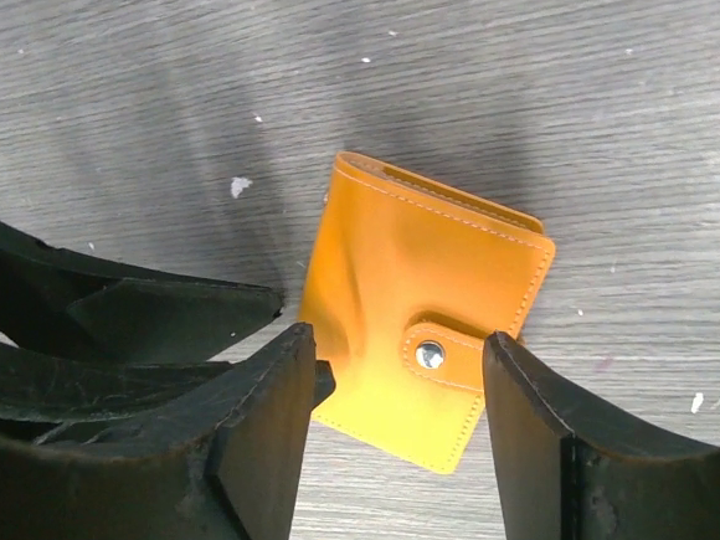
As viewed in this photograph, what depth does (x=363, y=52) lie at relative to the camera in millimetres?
174

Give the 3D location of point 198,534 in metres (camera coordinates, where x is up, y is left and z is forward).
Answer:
(-0.034, 0.021, 0.070)

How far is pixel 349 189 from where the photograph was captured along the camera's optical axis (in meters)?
0.164

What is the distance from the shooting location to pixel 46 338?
0.586 feet

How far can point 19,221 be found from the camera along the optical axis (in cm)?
25.3

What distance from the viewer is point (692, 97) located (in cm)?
14.6

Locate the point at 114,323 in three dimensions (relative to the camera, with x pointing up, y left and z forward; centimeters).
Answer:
(-1.8, 8.1, 18.6)

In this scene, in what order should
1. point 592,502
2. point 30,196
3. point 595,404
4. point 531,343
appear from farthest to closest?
point 30,196 > point 531,343 > point 595,404 > point 592,502

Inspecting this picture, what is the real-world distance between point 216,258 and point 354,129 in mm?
82

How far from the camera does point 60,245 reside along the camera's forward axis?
0.825ft

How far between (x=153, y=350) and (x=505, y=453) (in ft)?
0.446

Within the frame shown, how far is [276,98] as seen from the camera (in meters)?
0.190

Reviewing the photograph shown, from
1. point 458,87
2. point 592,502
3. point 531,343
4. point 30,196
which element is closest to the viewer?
point 592,502

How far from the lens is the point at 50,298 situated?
6.77 inches

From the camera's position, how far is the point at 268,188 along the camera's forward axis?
0.670 ft

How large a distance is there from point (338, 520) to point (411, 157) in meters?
0.186

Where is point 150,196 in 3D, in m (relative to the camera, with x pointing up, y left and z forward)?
(0.029, 0.083, 0.224)

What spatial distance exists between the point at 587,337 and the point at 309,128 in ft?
0.403

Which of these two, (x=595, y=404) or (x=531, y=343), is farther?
(x=531, y=343)

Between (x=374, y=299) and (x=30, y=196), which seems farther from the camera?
(x=30, y=196)

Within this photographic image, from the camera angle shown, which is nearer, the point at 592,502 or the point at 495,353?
the point at 592,502

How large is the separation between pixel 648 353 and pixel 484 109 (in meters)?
0.102
